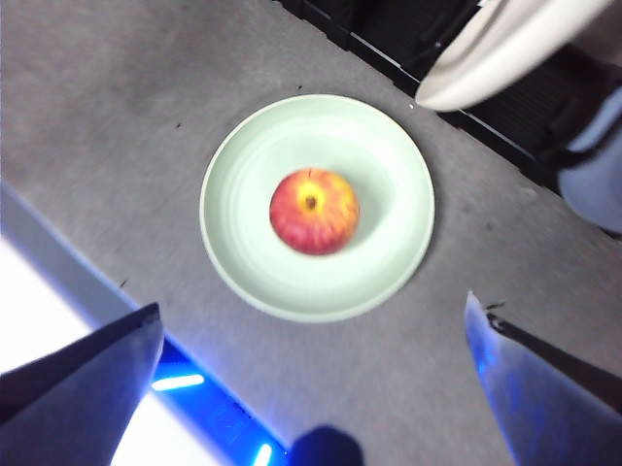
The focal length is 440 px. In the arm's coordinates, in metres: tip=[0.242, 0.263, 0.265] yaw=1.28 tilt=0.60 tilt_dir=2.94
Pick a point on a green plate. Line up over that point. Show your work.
Green plate: pixel (335, 133)
Going straight down, the gripper lands at: (333, 327)
Offset right in the picture ≈ 0.003 m
Offset up in the picture ≈ 0.173 m
Picture right, in the arm's axes = (cos(yaw), sin(yaw)) = (cos(1.28), sin(1.28)) = (0.287, 0.958)
Picture up, in the arm's axes = (-sin(yaw), cos(yaw)) = (-0.958, 0.287)
Move = offset right × picture right + offset up × picture up = 0.003 × (0.287, 0.958) + 0.173 × (-0.958, 0.287) = (-0.165, 0.053) m
Target = tip + move = (0.242, 0.263) + (-0.165, 0.053) = (0.077, 0.316) m
Distance to move = √((-0.165)² + 0.053²) = 0.173 m
Lined up before moving (within 0.02 m)? 0.173 ≥ 0.02, so no
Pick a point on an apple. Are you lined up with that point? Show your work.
Apple: pixel (314, 204)
Going straight down, the gripper lands at: (333, 327)
Offset right in the picture ≈ -0.013 m
Offset up in the picture ≈ 0.088 m
Picture right, in the arm's axes = (cos(yaw), sin(yaw)) = (cos(1.28), sin(1.28)) = (0.287, 0.958)
Picture up, in the arm's axes = (-sin(yaw), cos(yaw)) = (-0.958, 0.287)
Move = offset right × picture right + offset up × picture up = -0.013 × (0.287, 0.958) + 0.088 × (-0.958, 0.287) = (-0.088, 0.013) m
Target = tip + move = (0.242, 0.263) + (-0.088, 0.013) = (0.154, 0.276) m
Distance to move = √((-0.088)² + 0.013²) = 0.089 m
Lined up (within 0.02 m)? 0.089 ≥ 0.02, so no
